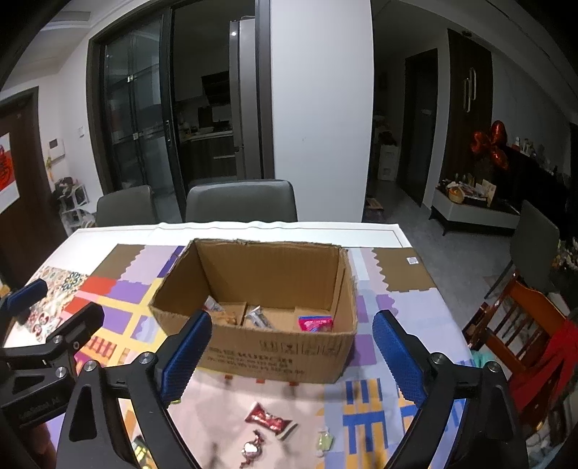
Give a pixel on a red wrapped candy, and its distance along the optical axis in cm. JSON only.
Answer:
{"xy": [269, 420], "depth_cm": 22.4}

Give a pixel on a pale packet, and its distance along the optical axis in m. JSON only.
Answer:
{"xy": [214, 307], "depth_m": 0.366}

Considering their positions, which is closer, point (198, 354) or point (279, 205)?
point (198, 354)

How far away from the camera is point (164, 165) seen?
4.757ft

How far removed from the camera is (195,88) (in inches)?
102.37

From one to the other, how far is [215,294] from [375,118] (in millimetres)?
3932

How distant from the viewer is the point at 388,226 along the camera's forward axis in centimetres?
66.5

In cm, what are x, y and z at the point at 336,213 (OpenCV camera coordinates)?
(30.4, -23.8, 150.3)

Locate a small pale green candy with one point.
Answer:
(324, 441)

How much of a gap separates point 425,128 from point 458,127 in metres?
0.62

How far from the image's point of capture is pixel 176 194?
153.2 centimetres

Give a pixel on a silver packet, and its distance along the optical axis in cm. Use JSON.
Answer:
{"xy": [257, 318], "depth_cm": 36.3}

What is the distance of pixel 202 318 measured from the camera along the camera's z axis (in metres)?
0.10

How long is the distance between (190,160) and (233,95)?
226.8 centimetres

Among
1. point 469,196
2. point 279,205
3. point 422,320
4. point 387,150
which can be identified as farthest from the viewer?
point 387,150

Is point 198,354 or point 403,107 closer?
point 198,354

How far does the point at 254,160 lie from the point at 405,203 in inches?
82.52

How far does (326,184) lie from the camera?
1386mm

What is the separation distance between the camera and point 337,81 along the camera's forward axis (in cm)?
99.2

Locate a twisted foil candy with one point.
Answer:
(251, 449)

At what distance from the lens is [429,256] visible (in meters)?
1.70

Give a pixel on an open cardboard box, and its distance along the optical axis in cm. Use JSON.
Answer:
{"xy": [278, 346], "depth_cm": 21.2}

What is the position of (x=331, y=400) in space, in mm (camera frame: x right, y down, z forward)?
(55, 218, 262)
